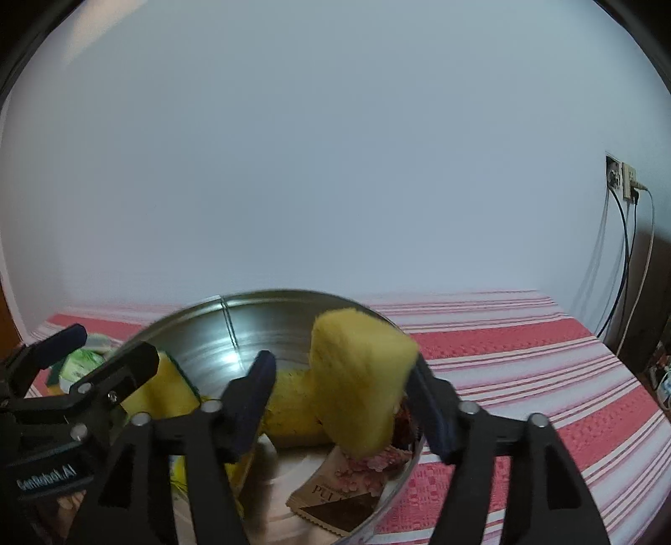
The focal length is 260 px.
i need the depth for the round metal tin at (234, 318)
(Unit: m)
around 0.260 m
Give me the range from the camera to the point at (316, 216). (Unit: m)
around 0.347 m
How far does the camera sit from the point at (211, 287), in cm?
around 40.3 cm
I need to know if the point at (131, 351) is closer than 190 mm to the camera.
yep
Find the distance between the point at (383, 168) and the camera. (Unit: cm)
around 31.5 cm
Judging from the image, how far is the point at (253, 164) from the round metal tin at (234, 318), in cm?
around 20.9 cm
